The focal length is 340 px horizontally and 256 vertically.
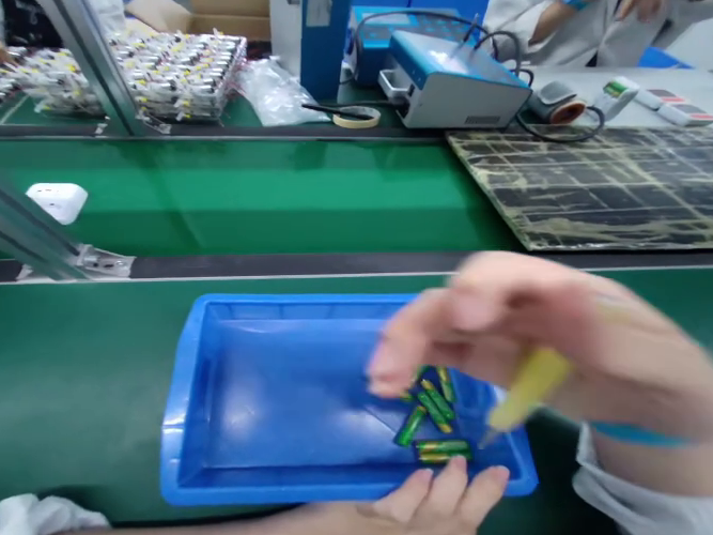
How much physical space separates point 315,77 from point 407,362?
692 millimetres

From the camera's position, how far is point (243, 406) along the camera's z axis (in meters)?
0.298

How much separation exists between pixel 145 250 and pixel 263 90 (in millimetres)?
559

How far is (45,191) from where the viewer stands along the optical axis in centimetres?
37.1

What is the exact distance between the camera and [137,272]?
35.9 centimetres

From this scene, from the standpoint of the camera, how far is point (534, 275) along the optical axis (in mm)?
115

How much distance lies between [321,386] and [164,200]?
2.059 feet

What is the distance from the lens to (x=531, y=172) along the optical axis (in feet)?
1.786

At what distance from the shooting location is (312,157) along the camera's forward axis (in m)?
0.762

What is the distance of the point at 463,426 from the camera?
1.059 ft

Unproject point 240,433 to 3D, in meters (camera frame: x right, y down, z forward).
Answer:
(-0.103, 0.190, 0.288)

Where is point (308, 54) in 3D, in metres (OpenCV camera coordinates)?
(-0.084, -0.481, 0.543)

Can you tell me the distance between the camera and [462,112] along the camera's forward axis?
0.573 m

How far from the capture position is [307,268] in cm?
39.9

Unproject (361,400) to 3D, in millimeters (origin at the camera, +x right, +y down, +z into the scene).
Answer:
(1, 158, 316)
